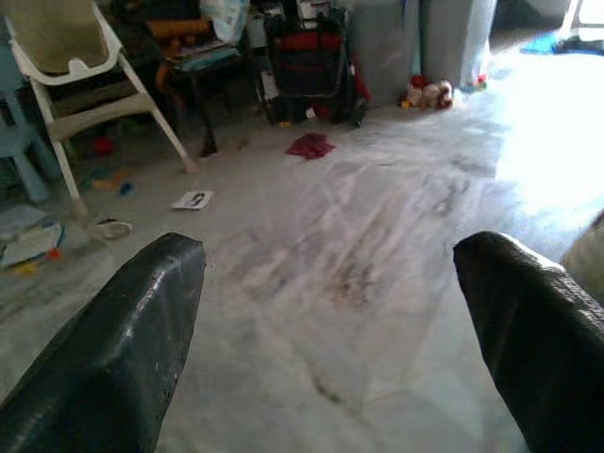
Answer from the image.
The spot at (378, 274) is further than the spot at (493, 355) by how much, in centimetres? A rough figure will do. 103
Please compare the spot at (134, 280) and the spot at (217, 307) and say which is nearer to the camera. spot at (134, 280)
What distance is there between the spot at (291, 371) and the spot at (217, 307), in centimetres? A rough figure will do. 31
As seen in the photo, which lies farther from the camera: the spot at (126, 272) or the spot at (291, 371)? spot at (291, 371)
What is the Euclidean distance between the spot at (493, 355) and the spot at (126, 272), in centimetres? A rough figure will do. 8
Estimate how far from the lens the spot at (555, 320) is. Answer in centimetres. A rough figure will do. 7
